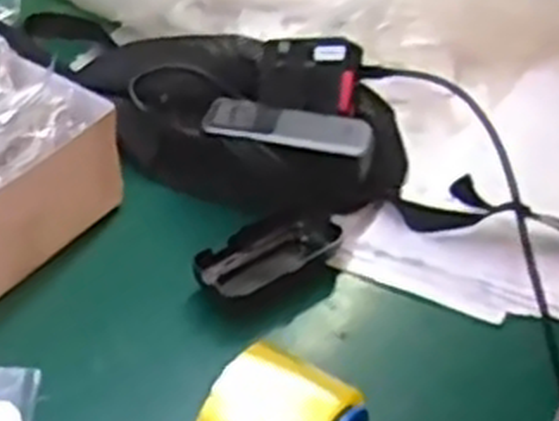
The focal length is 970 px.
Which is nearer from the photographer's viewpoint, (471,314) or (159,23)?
(471,314)

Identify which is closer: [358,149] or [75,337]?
[75,337]

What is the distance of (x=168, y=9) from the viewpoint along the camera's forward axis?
0.919 metres

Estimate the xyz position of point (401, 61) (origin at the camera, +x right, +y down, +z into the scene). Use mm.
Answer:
(107, -134, 889)

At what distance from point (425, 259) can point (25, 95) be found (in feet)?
1.000

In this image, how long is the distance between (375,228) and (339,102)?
108 mm

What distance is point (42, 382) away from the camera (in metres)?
0.605

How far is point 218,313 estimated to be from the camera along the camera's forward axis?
64.9cm

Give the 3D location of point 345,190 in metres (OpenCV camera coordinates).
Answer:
(0.048, -0.015, 0.734)

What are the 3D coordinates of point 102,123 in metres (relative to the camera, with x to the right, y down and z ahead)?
(-0.124, -0.061, 0.672)

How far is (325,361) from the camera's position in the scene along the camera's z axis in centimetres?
65.4

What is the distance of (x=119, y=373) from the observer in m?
0.619

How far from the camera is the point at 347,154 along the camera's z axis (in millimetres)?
735

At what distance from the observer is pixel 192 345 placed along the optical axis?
2.067 feet

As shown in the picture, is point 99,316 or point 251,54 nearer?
point 99,316

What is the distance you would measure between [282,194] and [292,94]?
0.112 metres

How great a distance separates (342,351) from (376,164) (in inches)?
6.29

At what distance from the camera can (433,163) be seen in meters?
0.799

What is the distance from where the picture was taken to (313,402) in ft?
1.629

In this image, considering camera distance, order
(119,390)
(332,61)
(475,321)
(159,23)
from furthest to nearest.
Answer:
(159,23), (332,61), (475,321), (119,390)

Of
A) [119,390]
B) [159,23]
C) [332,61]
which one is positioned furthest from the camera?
[159,23]

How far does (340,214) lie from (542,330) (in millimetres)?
160

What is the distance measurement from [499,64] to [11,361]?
2.026 feet
